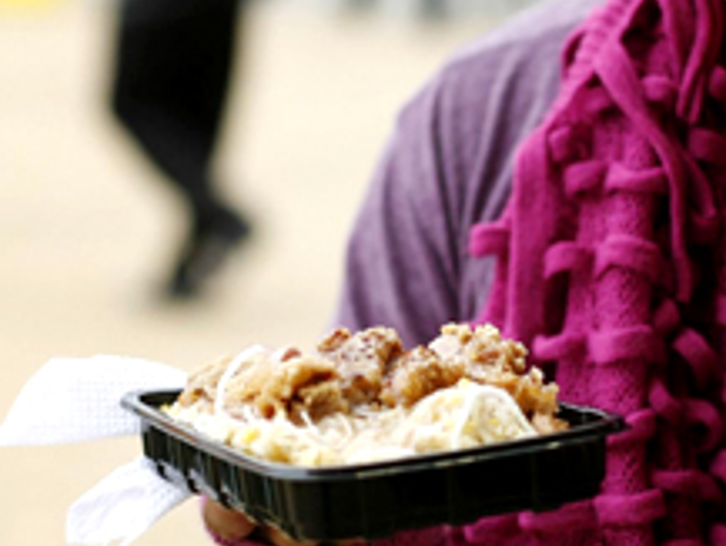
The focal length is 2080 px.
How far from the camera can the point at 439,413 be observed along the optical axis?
1543 millimetres

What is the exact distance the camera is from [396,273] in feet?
6.71

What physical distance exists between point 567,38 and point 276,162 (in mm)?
7571

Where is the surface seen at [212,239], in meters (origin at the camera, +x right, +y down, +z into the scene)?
(-0.51, -0.11, 7.23)

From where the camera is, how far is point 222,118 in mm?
7346

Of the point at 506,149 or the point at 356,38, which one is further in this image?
the point at 356,38

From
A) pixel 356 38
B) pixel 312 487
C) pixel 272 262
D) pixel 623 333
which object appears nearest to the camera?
pixel 312 487

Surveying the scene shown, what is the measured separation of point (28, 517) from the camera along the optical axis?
5.37 meters

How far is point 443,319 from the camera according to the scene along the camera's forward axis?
2028mm

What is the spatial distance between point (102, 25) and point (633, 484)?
12.5 meters

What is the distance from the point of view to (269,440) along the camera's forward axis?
1505 millimetres

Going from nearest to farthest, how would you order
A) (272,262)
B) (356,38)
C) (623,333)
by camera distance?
(623,333), (272,262), (356,38)

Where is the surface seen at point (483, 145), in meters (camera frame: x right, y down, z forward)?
(0.12, -0.12, 2.00)

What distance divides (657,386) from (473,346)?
8.3 inches

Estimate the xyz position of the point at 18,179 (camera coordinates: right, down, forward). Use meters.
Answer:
(-1.51, -0.41, 9.35)

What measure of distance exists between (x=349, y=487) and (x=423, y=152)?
64cm

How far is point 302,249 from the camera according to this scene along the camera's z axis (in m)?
7.97

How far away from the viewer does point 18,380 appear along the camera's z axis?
254 inches

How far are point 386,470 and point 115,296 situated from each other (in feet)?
19.5

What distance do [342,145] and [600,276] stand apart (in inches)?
319

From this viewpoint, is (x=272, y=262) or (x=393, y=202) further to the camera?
(x=272, y=262)

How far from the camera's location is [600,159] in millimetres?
1854
